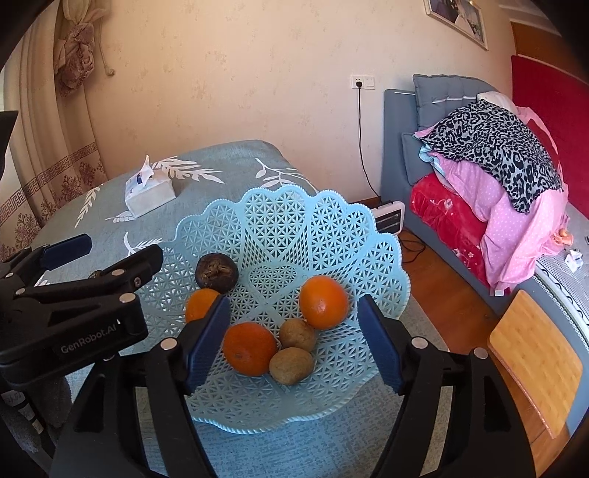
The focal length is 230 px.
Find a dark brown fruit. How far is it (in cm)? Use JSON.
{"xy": [217, 273], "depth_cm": 19.7}
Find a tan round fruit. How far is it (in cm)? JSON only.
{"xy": [293, 364], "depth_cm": 12.4}
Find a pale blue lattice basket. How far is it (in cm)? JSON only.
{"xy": [285, 236], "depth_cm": 23.8}
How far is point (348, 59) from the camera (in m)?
0.975
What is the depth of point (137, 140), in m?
0.895
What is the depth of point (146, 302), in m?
0.202
